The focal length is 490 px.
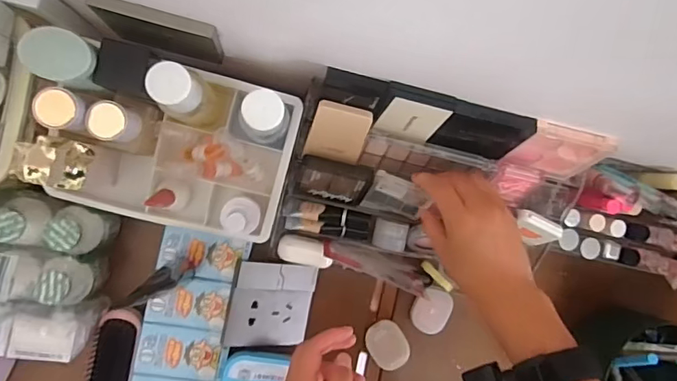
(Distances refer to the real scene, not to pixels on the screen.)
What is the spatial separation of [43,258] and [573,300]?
2.097ft

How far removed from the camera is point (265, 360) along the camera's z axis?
514 millimetres

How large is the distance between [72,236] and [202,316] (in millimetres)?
144

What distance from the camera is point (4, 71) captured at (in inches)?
14.62

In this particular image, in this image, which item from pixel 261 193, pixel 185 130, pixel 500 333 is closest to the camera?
pixel 500 333

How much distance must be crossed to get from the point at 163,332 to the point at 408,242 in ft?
0.855

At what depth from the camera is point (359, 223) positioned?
1.680ft

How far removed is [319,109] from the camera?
1.383ft

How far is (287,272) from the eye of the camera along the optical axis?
1.713 ft

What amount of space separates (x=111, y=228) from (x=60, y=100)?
0.578 feet

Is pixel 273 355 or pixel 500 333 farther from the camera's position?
pixel 273 355

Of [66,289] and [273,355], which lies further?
[273,355]

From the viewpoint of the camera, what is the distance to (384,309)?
0.565 metres

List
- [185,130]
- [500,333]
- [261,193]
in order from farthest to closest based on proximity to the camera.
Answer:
[261,193] > [185,130] > [500,333]

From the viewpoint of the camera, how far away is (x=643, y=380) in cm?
51.2

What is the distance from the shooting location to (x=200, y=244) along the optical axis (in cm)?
49.8

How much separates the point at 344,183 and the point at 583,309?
0.417 metres

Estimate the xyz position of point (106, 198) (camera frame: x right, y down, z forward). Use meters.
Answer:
(-0.213, 0.007, 0.464)

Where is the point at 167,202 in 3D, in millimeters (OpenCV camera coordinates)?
(-146, 10, 426)

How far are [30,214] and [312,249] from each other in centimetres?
25.4

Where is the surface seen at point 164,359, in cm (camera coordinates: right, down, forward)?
(-17.1, 16.5, 50.0)

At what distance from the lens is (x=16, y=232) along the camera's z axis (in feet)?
1.408
